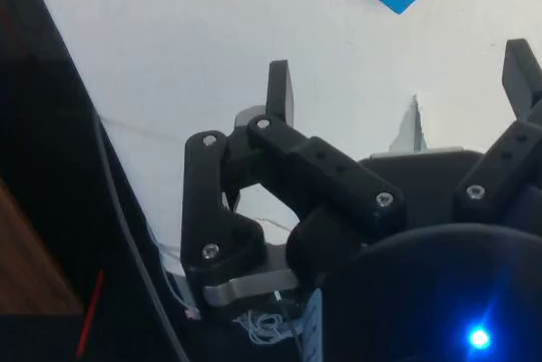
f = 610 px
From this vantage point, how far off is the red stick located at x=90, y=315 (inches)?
46.0 inches.
